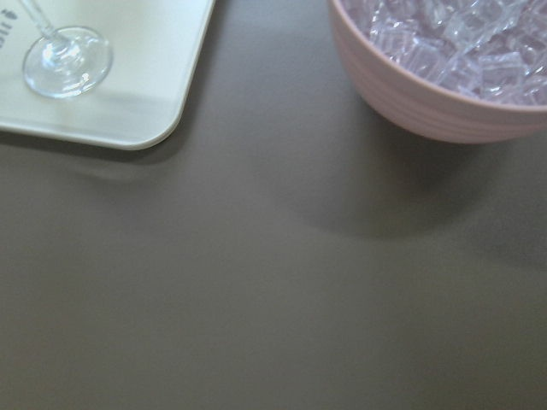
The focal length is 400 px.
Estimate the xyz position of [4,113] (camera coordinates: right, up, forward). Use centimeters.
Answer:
(-21.5, 7.5, 31.5)

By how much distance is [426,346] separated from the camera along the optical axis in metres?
0.257

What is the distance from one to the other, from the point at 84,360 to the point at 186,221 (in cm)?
11.1

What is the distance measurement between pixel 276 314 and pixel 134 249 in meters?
0.109

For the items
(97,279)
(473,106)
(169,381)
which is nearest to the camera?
(473,106)

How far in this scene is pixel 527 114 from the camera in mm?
195

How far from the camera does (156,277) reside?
27.3cm

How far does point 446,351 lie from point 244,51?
0.274 meters

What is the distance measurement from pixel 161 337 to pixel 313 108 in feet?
0.666

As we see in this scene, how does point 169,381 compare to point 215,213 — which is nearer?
point 169,381

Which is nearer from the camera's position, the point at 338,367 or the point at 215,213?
the point at 338,367

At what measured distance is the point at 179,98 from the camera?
31.9cm

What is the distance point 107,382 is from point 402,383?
0.610 feet

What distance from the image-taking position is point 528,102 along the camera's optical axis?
0.824 feet

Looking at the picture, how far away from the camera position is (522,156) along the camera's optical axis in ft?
0.986

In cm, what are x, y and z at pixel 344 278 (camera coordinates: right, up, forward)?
(4.8, -4.8, 27.2)

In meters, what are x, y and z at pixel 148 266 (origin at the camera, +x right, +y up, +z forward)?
(-0.087, -0.041, 0.276)

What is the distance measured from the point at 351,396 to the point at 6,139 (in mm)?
317

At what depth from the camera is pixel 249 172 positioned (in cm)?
29.9

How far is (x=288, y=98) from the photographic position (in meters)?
0.321

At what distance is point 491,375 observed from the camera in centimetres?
25.0

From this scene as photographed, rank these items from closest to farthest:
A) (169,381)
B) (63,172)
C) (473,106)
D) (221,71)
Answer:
(473,106)
(169,381)
(63,172)
(221,71)

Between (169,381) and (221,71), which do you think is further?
(221,71)
